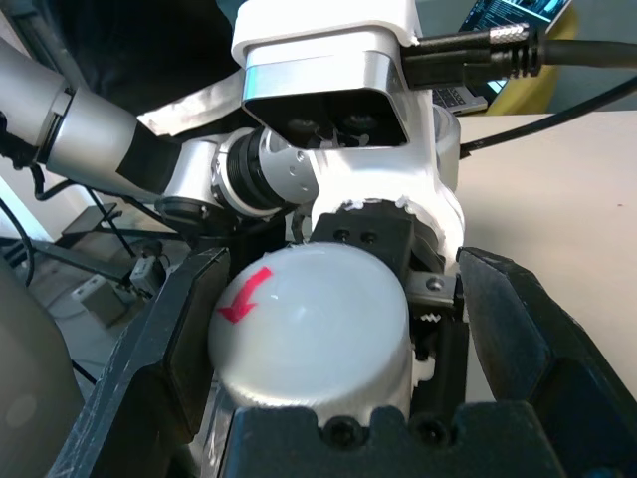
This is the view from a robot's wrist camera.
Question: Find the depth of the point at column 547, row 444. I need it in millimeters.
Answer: 55 mm from the camera.

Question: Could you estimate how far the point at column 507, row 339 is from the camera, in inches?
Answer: Around 3.6 in.

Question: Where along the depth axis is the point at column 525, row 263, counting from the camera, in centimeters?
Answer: 35.8 cm or so.

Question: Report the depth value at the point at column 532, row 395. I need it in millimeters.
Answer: Looks like 79 mm.

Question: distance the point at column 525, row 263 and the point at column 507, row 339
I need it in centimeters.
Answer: Looks like 30.5 cm.

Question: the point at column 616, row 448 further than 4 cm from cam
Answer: yes

